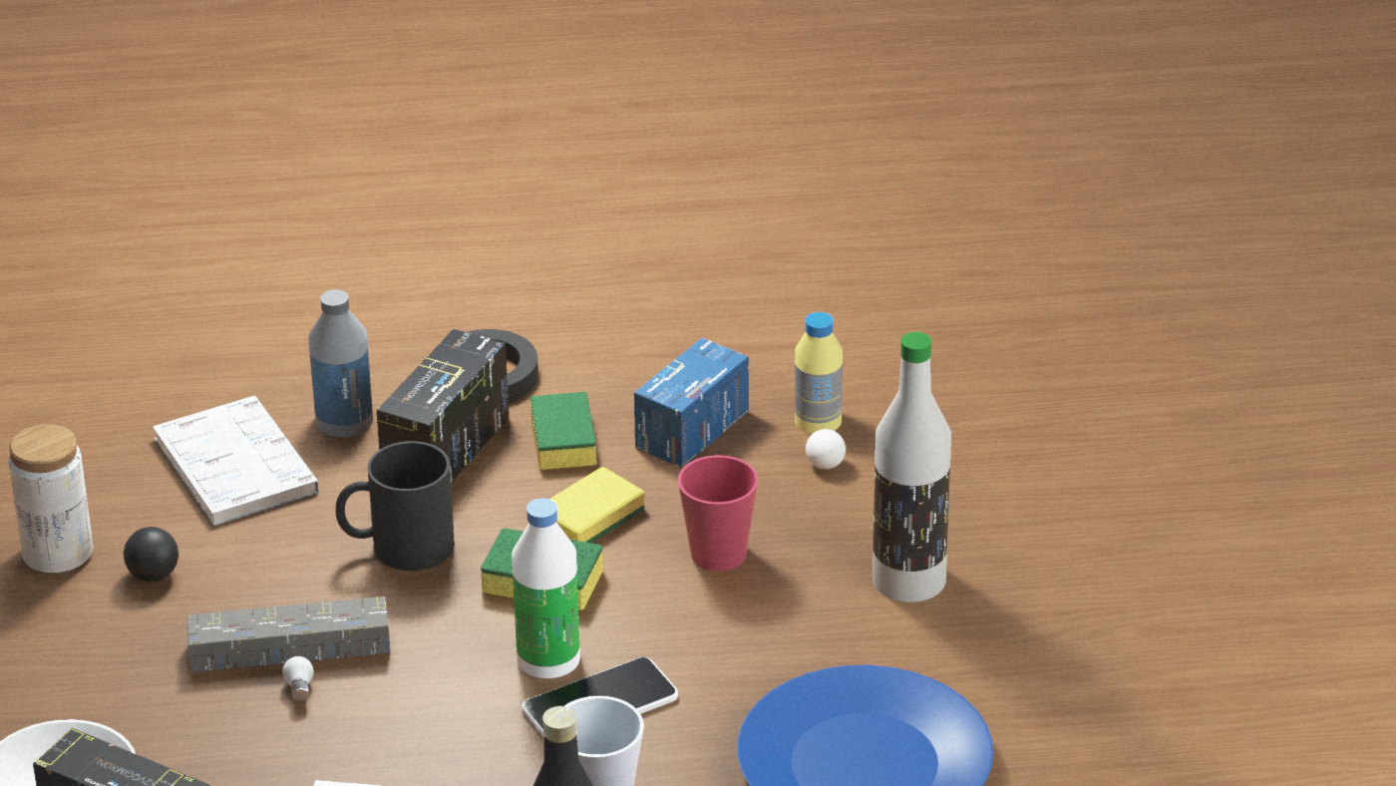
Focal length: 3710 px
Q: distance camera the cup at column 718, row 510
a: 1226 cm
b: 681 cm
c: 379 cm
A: c
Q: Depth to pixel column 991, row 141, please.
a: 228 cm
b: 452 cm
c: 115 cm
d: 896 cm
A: b
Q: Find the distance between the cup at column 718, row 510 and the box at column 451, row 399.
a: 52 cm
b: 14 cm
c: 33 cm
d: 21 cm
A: c
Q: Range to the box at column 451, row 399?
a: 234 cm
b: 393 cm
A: b
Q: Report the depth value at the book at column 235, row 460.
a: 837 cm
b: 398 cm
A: b
